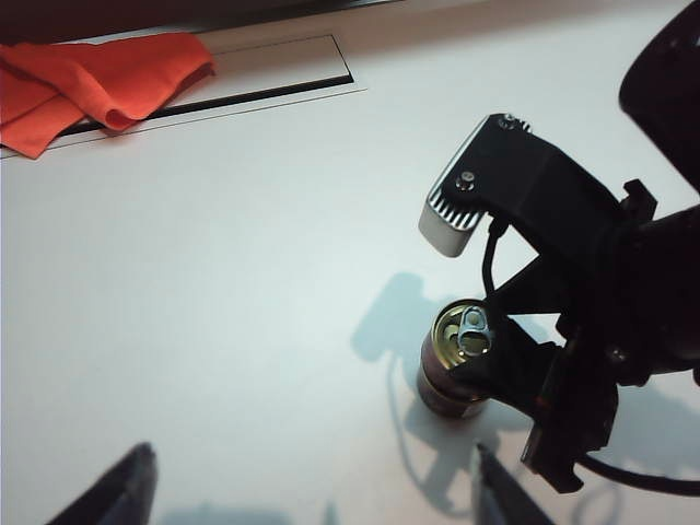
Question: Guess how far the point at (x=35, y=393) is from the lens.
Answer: About 35.7 centimetres from the camera.

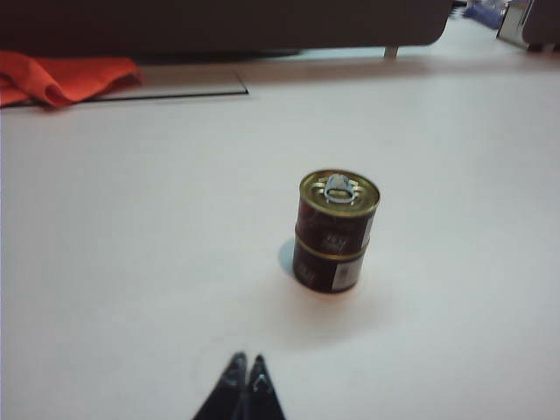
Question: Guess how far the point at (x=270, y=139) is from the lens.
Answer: About 47.4 centimetres from the camera.

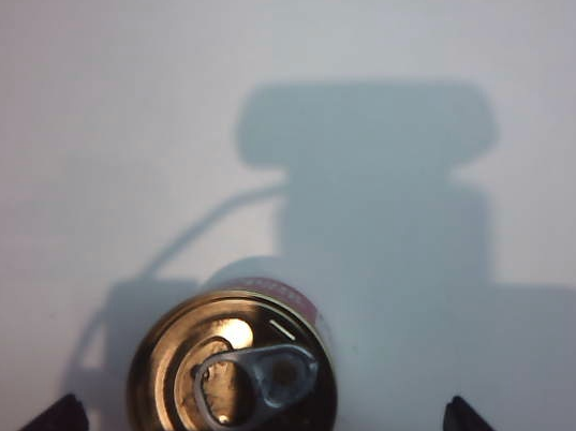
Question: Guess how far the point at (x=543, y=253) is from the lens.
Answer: About 15.6 centimetres from the camera.

